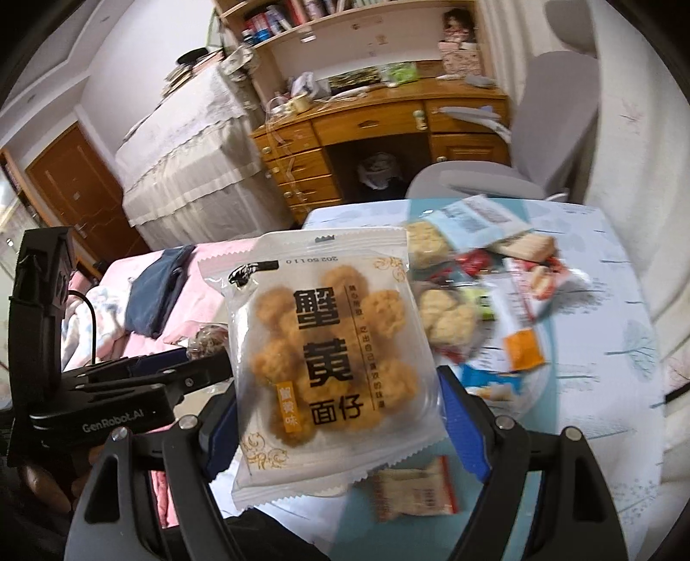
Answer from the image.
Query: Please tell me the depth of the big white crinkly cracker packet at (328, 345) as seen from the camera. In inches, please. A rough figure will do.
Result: 4 in
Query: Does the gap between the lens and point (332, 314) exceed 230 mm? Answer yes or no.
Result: No
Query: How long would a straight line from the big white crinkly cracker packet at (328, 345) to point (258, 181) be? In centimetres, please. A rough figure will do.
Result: 146 cm
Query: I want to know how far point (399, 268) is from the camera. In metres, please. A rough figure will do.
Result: 0.13 m
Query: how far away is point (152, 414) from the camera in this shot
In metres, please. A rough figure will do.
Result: 0.09 m
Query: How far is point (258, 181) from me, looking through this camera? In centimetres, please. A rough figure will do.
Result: 131 cm
